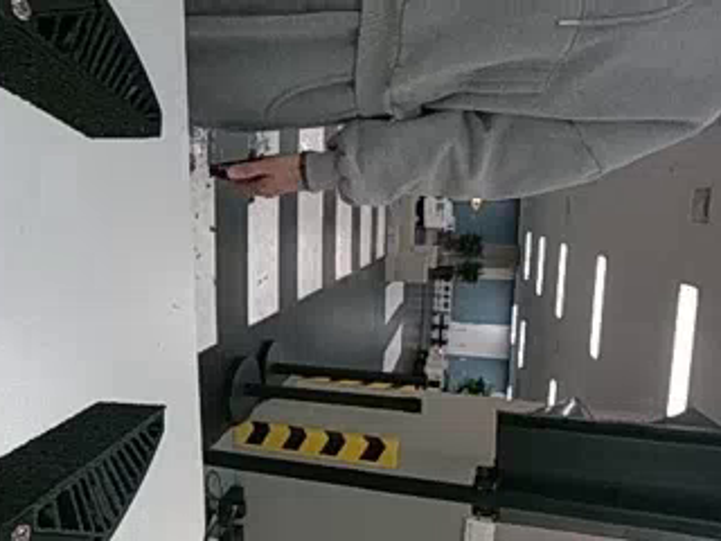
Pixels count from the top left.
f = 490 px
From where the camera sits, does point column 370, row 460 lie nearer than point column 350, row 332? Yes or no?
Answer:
yes
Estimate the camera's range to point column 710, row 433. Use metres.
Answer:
1.37
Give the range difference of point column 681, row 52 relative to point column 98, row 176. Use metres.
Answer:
0.17
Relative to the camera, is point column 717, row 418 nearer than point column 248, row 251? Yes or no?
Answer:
no
